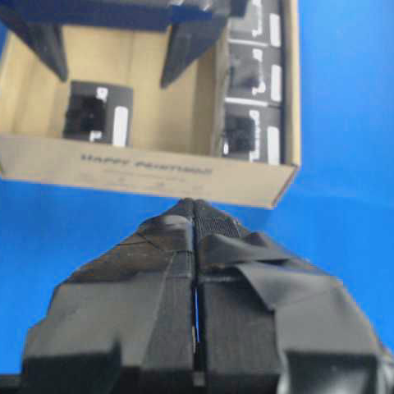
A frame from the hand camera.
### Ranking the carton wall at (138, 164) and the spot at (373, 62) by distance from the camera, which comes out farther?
The spot at (373, 62) is the more distant one.

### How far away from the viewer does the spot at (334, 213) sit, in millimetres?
457 mm.

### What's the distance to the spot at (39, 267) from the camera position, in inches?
Estimated at 15.4 in.

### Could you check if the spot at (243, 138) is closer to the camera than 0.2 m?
Nope.

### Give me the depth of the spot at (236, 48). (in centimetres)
Somewhere near 45.7 cm.

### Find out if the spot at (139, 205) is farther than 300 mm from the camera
Yep.

